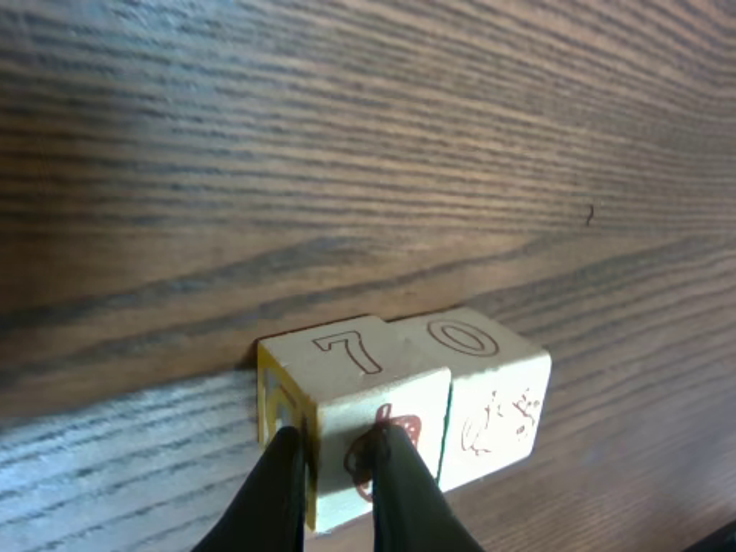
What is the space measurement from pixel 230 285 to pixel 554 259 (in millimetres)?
102

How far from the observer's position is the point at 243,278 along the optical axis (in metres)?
0.102

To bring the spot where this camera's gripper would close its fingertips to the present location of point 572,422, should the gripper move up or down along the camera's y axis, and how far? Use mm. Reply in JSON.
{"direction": "down", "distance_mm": 22}

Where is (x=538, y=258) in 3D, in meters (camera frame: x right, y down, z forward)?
(0.051, -0.005, 0.152)

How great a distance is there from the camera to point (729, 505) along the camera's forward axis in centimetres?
34.1

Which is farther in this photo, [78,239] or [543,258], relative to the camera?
[543,258]

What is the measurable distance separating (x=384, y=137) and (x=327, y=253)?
0.093 ft

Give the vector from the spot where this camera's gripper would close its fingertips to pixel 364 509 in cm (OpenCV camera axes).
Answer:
(0.7, 1.3, 0.4)

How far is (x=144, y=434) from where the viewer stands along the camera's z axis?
101 millimetres

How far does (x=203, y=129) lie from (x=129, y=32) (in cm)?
1.9

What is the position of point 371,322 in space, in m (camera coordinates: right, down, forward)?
(0.001, 0.011, 0.119)

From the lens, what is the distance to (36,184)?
0.251 ft

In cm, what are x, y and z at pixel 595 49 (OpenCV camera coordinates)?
(6.0, -6.0, 13.6)

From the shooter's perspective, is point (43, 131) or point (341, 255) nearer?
point (43, 131)

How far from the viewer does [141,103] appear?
0.081 meters

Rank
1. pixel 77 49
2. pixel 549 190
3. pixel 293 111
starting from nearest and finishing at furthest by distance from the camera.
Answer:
pixel 77 49 < pixel 293 111 < pixel 549 190

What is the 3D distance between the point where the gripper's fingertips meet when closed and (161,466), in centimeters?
3.9

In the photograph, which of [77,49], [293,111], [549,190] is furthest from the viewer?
[549,190]

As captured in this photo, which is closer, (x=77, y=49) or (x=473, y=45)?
(x=77, y=49)

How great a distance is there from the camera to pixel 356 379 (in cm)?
9.5

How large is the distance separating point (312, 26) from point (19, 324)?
2.96 inches

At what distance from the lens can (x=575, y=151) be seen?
0.145 metres

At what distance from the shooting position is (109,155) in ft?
0.266

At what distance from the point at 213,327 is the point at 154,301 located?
0.54 inches

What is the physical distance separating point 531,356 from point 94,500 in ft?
0.328

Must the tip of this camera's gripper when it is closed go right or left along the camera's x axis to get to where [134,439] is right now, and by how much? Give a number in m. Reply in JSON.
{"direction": "left", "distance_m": 0.041}

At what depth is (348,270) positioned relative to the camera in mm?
116
